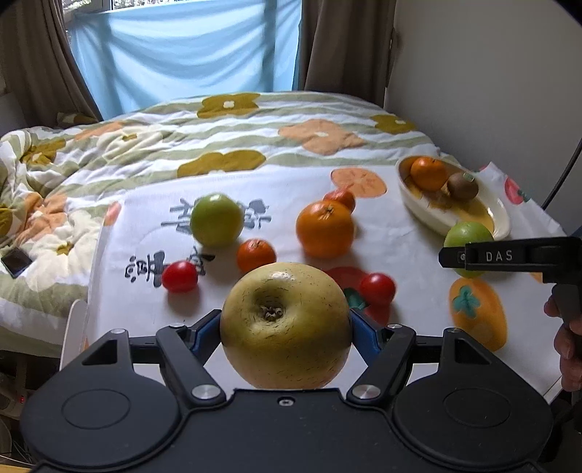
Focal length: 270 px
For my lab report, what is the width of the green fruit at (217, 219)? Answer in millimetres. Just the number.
53

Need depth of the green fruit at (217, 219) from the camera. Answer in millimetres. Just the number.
254

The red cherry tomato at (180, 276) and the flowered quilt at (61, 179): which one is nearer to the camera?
red cherry tomato

